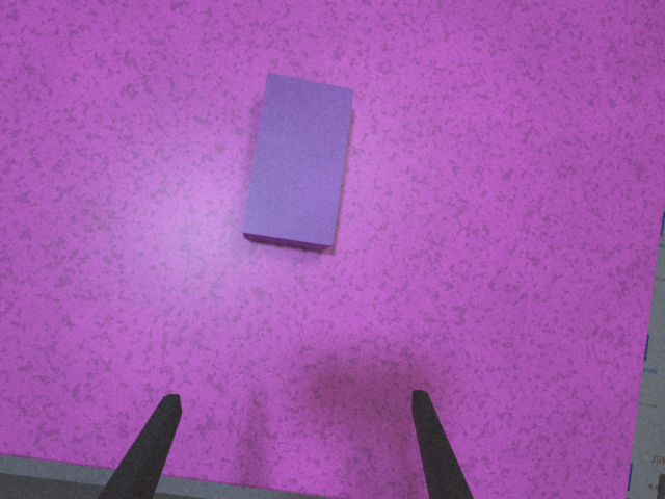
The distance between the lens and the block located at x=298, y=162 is 10.4 in.
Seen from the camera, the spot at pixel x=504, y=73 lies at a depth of 12.7 in.
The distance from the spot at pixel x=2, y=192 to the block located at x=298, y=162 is 6.4 in.
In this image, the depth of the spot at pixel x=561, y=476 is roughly 12.3 in.
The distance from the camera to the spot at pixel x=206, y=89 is 11.5 in.
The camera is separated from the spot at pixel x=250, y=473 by 11.2 in.
